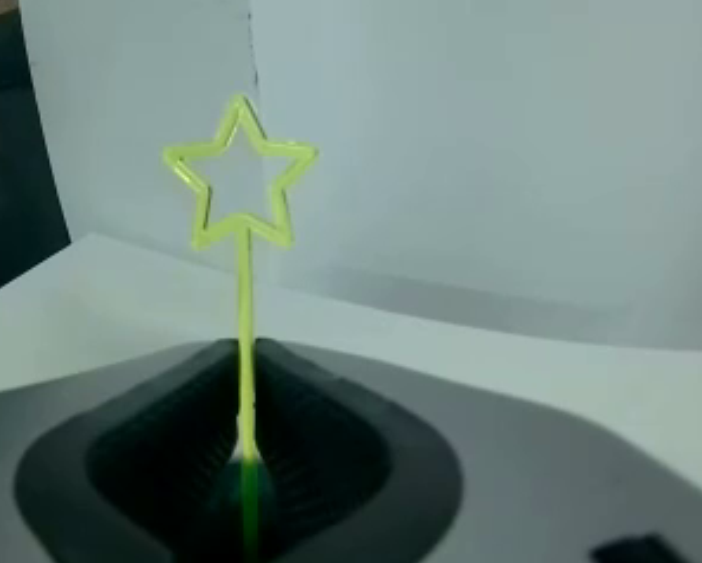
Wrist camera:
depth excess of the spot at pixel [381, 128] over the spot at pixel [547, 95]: 2.7 in
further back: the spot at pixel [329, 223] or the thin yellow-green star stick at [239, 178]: the spot at pixel [329, 223]
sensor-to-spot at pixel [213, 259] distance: 15.3 in
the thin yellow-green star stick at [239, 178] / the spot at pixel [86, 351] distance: 8.7 in
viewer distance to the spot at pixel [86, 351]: 10.9 in
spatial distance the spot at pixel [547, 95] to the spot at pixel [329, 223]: 13.0 in
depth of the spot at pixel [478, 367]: 12.4 in
